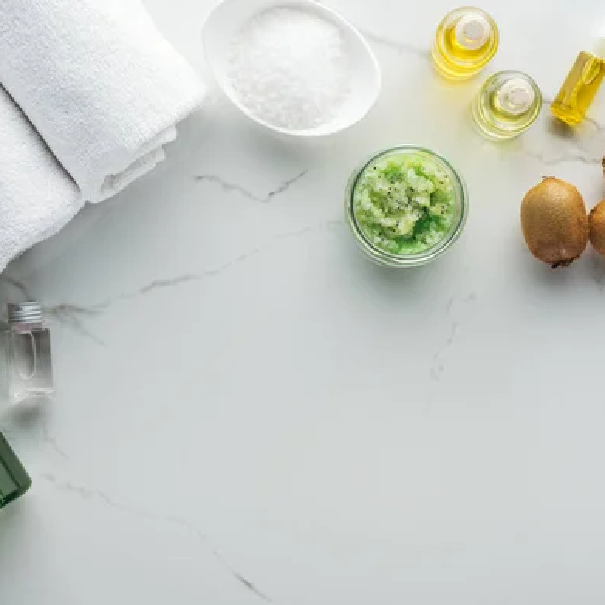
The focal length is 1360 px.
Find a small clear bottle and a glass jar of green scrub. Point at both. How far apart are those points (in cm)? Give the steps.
Small clear bottle: pixel (28, 352), depth ≈ 88.1 cm
Glass jar of green scrub: pixel (406, 206), depth ≈ 84.6 cm
Gap across the image ≈ 25.9 cm
Depth gap = 88.1 − 84.6 = 3.5 cm
Distance = √(gap across the image² + depth gap²) = √(25.9² + 3.5²) = 26.1 cm
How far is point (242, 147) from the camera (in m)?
0.889
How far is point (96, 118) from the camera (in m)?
0.793
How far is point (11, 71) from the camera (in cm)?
79.6
